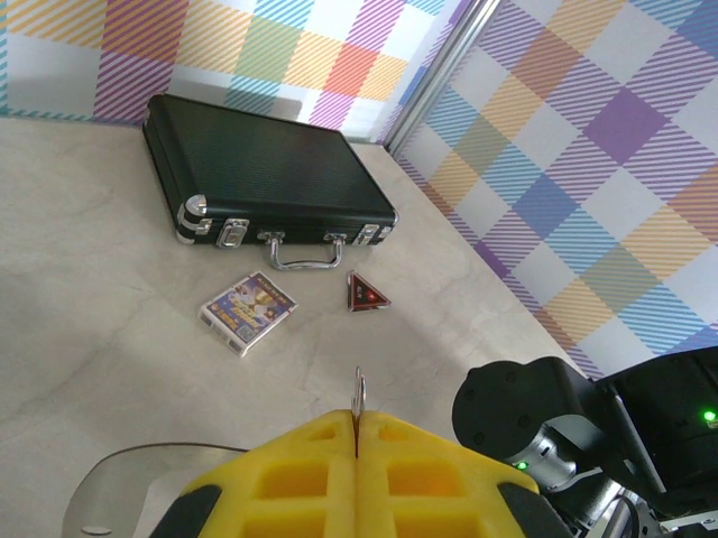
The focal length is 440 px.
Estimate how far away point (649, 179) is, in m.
0.687
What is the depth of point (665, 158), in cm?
66.8
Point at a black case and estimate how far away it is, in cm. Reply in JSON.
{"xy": [248, 178], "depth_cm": 50.0}
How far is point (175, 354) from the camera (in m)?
0.388
